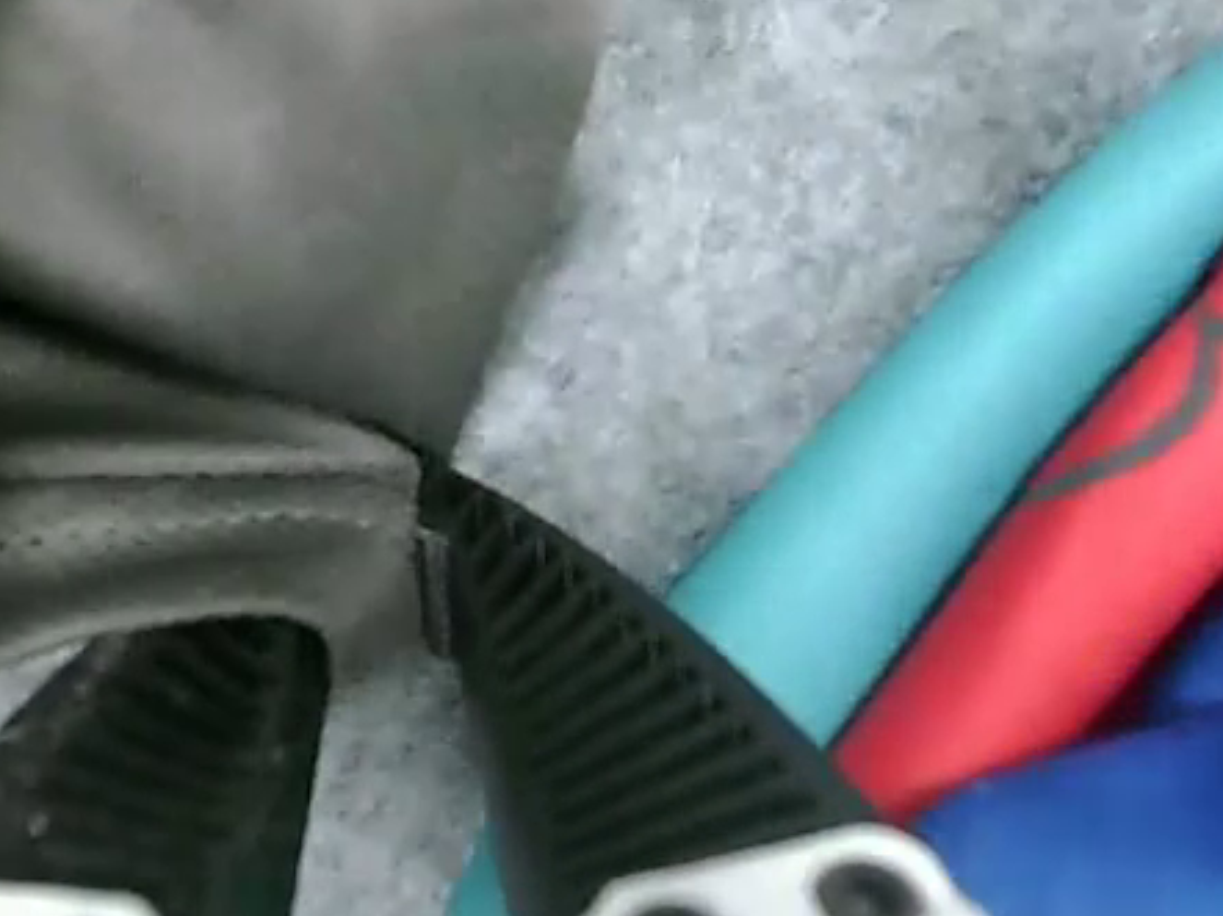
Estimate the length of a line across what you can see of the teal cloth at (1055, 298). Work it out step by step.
Actual span ≈ 1.6 cm
Endpoints: (997, 246), (1124, 360)
Apparent span = √((1124 − 997)² + (360 − 246)²) = 171 px
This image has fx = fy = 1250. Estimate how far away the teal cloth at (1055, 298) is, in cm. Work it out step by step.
Distance = focal length × actual span / apparent span = 1250 × 1.6 / 171 = 11.7 cm
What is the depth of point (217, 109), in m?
0.103
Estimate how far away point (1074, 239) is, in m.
0.117
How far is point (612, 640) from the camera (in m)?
0.100
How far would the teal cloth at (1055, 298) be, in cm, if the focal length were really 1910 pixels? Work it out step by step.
Distance = focal length × actual span / apparent span = 1910 × 1.6 / 171 = 17.9 cm
